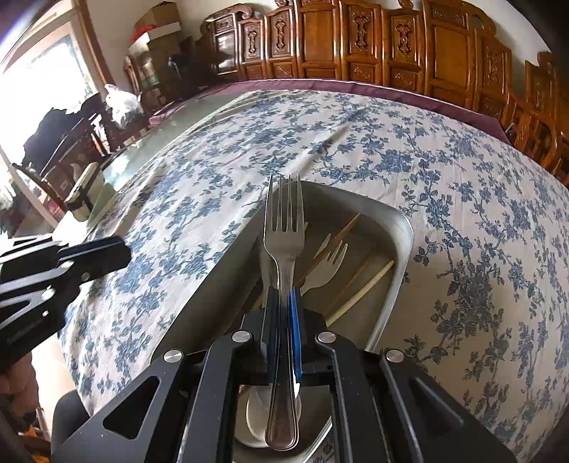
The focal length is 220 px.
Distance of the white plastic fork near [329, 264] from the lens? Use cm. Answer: About 18.9 centimetres.
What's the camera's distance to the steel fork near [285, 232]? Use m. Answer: About 0.150 metres.
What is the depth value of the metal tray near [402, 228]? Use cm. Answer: About 15.3 centimetres.
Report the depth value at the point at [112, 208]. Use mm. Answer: About 338 millimetres.
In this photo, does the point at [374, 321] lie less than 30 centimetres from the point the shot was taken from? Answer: Yes.
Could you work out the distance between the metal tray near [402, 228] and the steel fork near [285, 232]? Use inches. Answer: About 3.6 inches.
